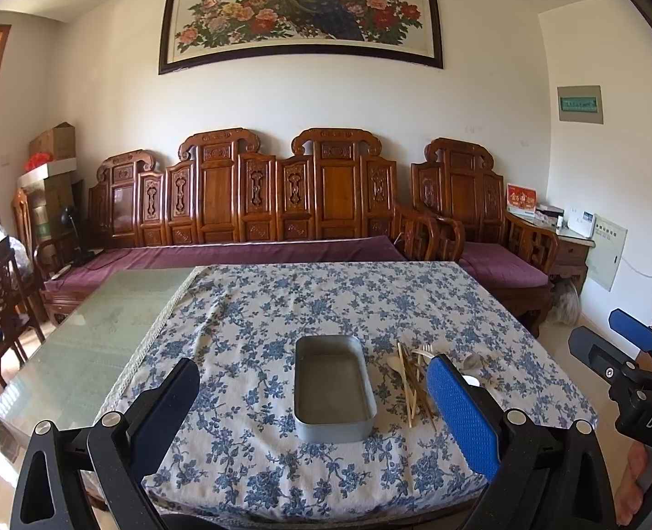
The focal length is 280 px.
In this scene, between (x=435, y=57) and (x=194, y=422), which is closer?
(x=194, y=422)

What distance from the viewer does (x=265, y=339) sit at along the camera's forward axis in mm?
604

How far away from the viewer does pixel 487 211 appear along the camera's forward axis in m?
1.65

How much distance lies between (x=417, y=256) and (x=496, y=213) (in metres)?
0.88

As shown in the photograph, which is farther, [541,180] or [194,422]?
[541,180]

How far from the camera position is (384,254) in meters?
1.38

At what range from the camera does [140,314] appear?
2.158 ft

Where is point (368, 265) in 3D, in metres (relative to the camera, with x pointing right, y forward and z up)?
(0.151, 0.989, -0.003)

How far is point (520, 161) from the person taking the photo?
162.1cm

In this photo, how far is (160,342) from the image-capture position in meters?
0.56

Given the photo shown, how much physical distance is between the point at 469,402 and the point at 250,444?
0.39m

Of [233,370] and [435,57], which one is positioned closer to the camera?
[233,370]

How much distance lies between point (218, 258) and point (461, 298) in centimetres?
112.2

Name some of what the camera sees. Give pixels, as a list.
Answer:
- uncovered glass tabletop (85, 335)

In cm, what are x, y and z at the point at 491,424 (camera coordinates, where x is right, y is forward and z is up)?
(5.2, 6.5, -4.8)

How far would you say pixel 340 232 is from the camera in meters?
1.63

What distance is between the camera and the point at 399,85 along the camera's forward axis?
1451 millimetres

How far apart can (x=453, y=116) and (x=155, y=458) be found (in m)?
2.01
